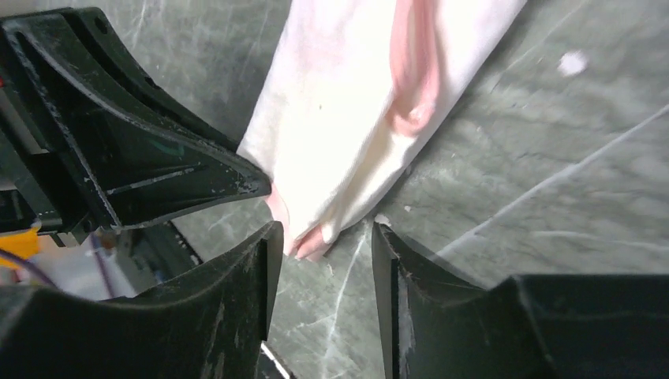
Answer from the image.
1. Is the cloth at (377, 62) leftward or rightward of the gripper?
Right for the cloth at (377, 62).
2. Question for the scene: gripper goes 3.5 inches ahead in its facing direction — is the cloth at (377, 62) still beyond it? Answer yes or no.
no
